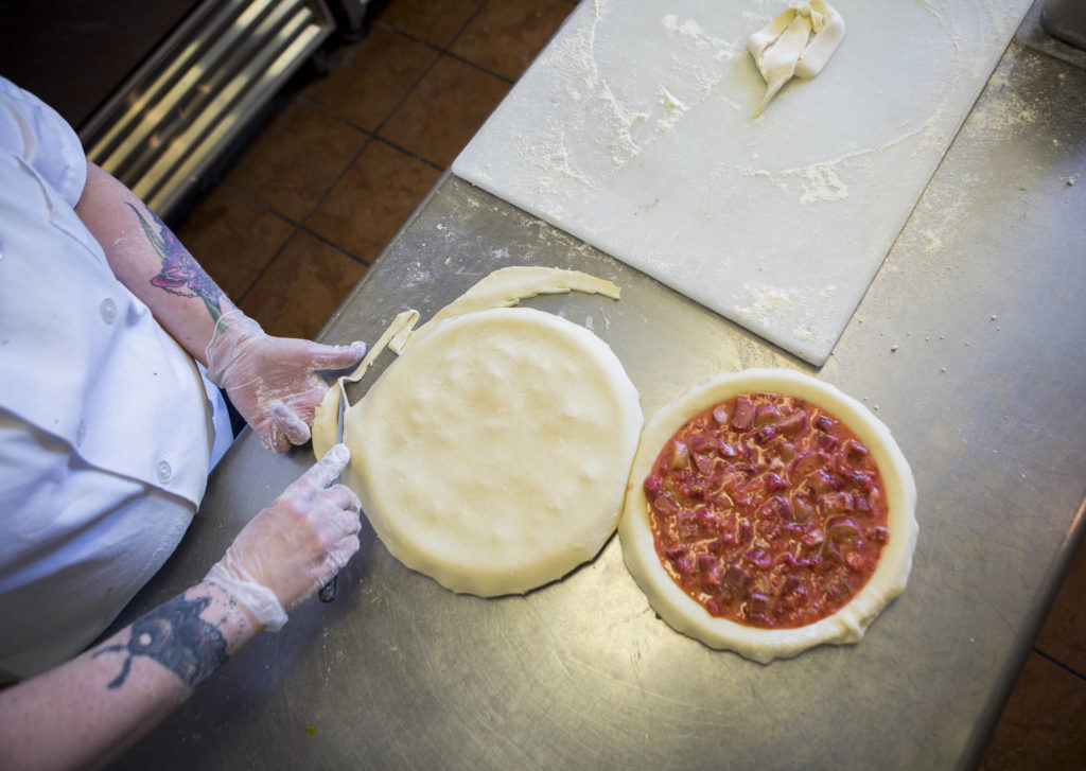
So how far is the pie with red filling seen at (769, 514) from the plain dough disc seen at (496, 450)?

24.7 cm

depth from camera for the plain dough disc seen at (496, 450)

77.4 cm

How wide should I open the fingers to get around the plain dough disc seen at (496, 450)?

25.3 cm

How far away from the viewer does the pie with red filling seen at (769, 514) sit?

72.2 cm

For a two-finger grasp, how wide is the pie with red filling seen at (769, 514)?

25.0 cm

